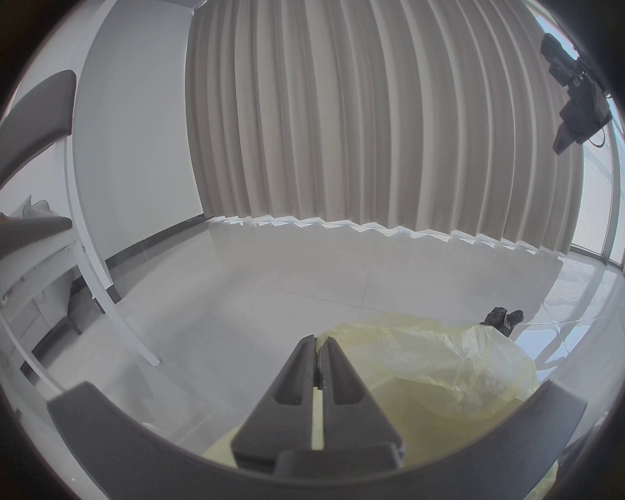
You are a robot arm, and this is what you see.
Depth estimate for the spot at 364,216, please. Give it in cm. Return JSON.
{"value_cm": 110.8}
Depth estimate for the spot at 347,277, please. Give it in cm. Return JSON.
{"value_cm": 65.6}
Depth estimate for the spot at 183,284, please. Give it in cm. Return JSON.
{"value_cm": 67.2}
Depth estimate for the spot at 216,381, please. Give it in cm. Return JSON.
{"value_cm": 30.9}
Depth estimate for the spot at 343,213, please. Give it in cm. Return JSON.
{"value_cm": 119.6}
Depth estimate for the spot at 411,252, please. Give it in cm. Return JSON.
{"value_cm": 77.7}
